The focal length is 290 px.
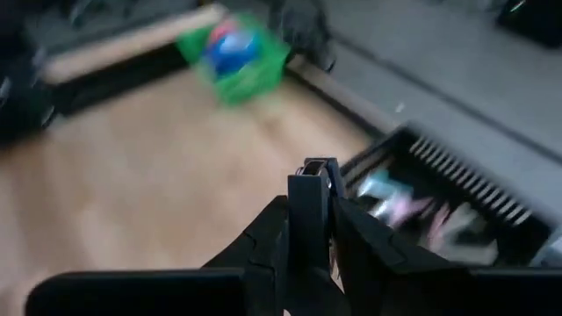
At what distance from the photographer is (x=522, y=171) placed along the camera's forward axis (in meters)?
1.377

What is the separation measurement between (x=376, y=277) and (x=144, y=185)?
0.313 meters

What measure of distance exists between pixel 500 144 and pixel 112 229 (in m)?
1.779

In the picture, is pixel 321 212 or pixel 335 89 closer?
pixel 321 212

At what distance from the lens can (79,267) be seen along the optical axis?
264 mm

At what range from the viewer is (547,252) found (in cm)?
21.1

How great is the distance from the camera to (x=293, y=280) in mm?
86

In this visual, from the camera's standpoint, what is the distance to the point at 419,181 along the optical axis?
0.998 ft

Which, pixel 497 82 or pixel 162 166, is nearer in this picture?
pixel 162 166

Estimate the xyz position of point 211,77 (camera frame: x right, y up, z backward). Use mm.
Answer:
(-106, 115, -394)

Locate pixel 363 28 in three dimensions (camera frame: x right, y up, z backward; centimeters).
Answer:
(61.7, 106.3, -228.1)

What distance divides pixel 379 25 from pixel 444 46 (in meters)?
0.528

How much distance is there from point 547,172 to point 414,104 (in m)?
0.716

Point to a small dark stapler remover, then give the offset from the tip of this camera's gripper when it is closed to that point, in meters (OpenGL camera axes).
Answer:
(317, 190), offset (-0.001, 0.010, 0.023)

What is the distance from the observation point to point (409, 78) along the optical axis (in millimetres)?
1864

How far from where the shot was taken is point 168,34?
47.7 centimetres

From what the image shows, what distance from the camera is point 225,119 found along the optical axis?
15.07 inches

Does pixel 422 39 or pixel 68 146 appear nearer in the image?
pixel 68 146
